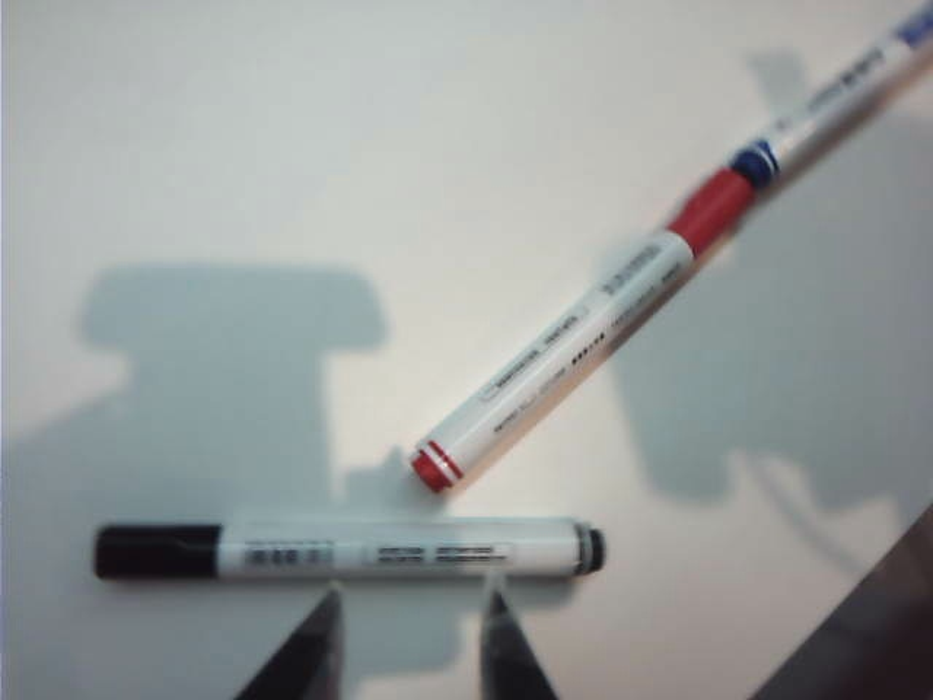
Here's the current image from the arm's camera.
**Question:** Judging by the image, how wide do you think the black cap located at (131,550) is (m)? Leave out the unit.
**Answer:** 0.013

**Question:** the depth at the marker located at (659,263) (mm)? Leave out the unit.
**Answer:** 215

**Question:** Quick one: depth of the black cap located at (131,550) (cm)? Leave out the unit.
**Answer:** 17.8

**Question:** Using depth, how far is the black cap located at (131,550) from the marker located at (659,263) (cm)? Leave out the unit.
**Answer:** 17.6

